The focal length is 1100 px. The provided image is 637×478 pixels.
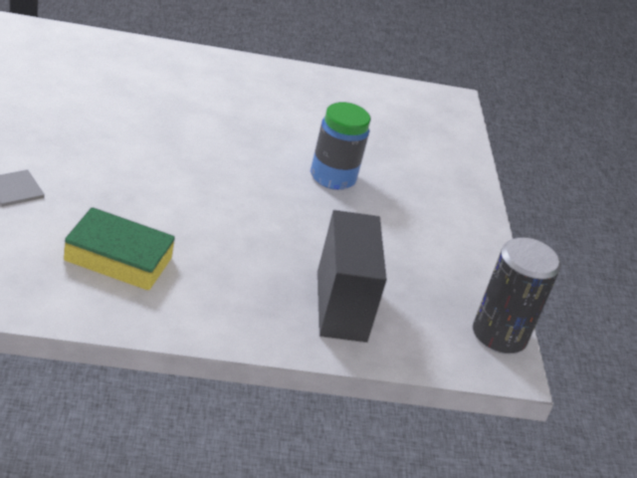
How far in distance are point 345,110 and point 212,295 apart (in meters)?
0.316

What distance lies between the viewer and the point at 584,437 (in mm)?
2345

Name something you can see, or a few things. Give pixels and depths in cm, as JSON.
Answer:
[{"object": "sponge", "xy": [118, 248], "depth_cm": 119.1}, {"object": "jar", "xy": [340, 145], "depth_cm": 136.2}]

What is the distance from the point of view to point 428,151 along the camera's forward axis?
1.525m

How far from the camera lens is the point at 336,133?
135.8cm

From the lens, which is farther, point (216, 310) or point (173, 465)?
point (173, 465)

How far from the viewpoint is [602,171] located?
320.5cm

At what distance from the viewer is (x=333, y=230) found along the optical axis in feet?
3.905

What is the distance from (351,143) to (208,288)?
10.93 inches

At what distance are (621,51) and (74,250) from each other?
120.50 inches

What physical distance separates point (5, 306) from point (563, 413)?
1.551 m

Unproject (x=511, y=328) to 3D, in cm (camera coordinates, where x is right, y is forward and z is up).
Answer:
(21.1, 119.9, -9.7)

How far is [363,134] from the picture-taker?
1.368m

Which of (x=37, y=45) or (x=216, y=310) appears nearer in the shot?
(x=216, y=310)

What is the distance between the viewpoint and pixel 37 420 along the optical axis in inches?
82.45

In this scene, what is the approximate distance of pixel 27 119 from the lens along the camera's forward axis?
55.07 inches

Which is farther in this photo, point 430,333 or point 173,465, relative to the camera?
point 173,465

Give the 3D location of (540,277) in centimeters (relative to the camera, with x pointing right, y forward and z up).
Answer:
(23.4, 115.4, -4.0)
